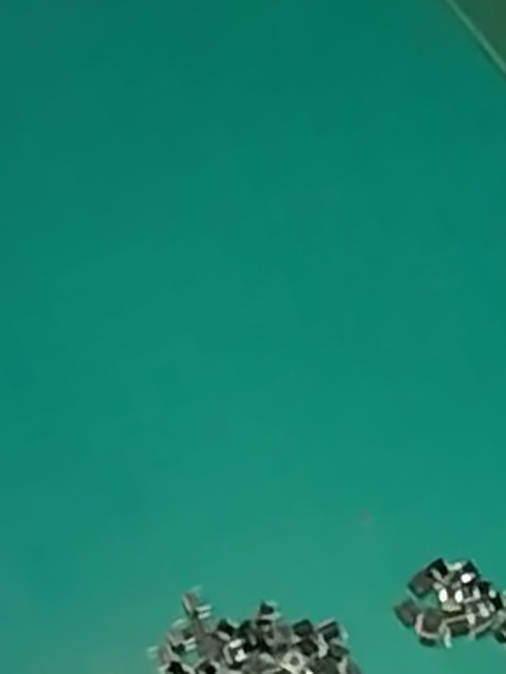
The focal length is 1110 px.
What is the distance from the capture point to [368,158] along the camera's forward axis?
0.650 metres

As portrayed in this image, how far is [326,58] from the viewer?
598mm

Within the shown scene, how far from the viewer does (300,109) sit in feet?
2.102

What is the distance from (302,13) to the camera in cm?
58.4

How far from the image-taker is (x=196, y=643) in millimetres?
318

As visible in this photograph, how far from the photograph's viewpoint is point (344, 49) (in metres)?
0.593

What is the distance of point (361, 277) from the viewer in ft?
2.456
